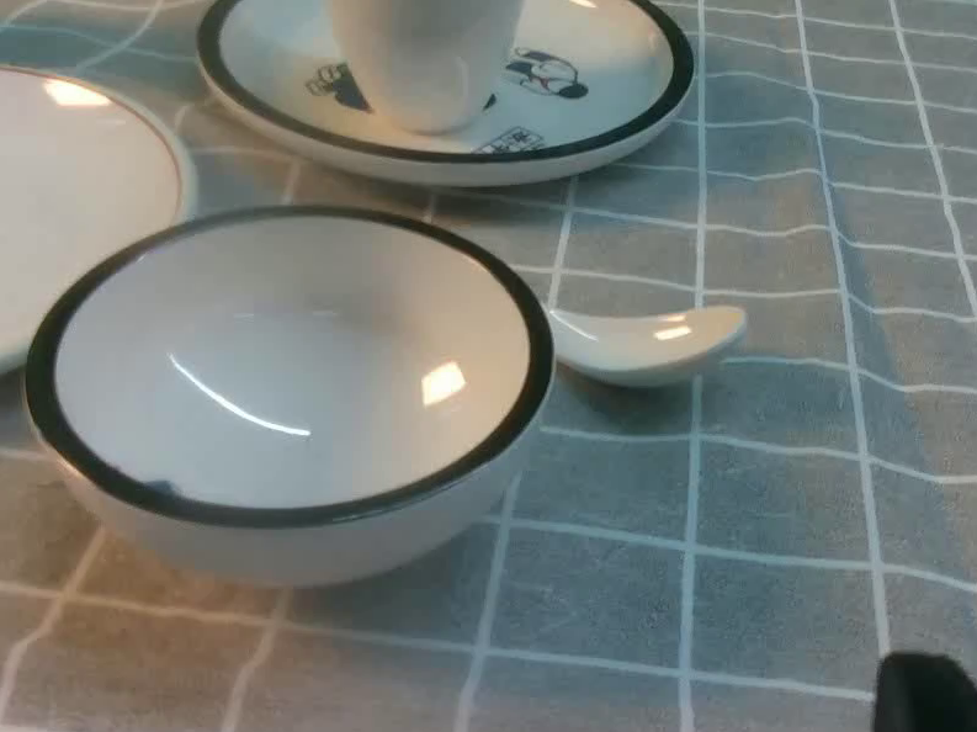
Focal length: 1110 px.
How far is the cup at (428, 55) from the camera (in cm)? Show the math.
True size ~ 6.0 cm
Opposite edges: (343, 55), (508, 55)
Size in pixels = 508 - 343 = 165 px
Distance from the camera = focal length * true size / size in pixels = 1110 * 6.0 / 165 = 40.4 cm
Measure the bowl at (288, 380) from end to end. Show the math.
True size ~ 10.8 cm
Opposite edges: (25, 396), (546, 396)
Size in pixels = 546 - 25 = 521 px
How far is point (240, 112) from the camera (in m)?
0.40
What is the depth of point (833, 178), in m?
0.43
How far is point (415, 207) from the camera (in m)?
0.39
